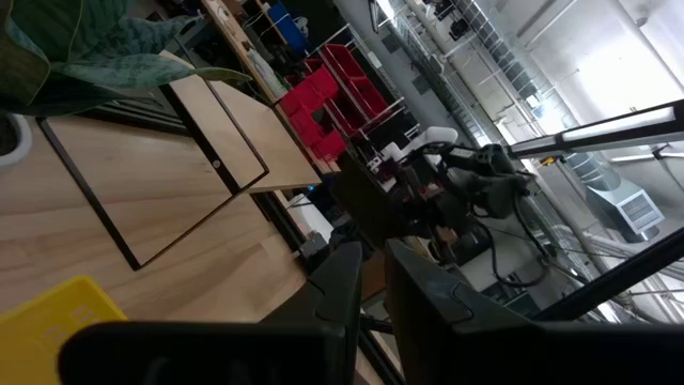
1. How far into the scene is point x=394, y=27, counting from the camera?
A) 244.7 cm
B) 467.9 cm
B
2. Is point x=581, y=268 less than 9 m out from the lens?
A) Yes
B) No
A
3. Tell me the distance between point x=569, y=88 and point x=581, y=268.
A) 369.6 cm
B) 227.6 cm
B
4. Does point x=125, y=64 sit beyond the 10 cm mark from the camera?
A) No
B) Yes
B
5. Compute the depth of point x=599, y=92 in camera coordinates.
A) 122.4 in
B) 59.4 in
A
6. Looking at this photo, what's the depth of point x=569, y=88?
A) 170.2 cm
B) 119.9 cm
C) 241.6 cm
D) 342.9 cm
D
